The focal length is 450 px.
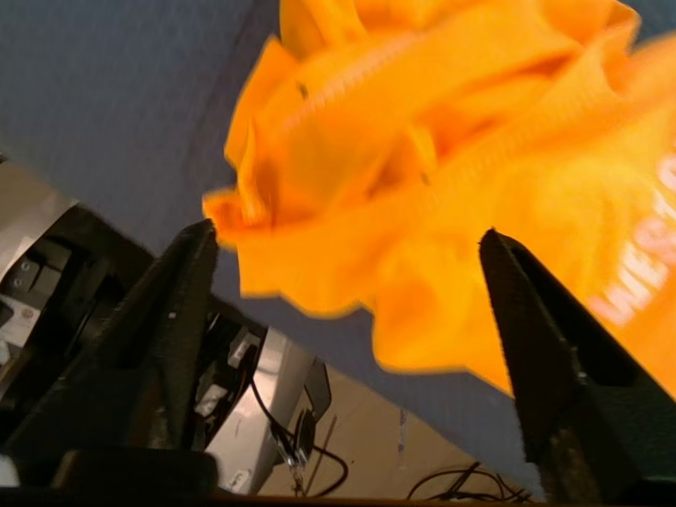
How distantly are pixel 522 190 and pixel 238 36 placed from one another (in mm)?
108

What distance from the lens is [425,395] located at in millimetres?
233

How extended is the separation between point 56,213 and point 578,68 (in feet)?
1.705

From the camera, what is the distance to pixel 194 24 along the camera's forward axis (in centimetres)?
14.7

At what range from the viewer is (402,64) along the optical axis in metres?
0.132

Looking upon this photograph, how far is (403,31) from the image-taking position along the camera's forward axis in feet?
0.441

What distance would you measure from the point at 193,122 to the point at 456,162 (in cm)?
9.2

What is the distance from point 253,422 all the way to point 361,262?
542 mm

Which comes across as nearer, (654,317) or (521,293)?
(521,293)

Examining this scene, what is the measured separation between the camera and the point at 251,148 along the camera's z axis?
142 millimetres

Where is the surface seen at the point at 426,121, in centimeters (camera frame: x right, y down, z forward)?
(2.7, -4.0, 14.1)

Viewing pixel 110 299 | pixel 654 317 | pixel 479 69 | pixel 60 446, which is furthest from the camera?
pixel 110 299

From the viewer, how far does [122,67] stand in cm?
15.1

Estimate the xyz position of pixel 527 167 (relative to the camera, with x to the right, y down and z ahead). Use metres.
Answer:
(0.062, -0.028, 0.153)

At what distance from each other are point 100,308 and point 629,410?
0.657 metres

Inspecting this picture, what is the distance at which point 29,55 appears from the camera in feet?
0.484

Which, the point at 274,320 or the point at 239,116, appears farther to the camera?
the point at 274,320

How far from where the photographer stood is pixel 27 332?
1.988 ft

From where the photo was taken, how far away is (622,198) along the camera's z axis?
0.167 metres

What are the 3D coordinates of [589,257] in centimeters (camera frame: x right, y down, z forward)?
(9.3, 0.1, 17.3)

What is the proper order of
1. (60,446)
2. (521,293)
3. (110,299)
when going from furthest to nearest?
(110,299), (521,293), (60,446)

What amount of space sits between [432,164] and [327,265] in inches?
1.88

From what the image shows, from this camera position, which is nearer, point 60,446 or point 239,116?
point 60,446
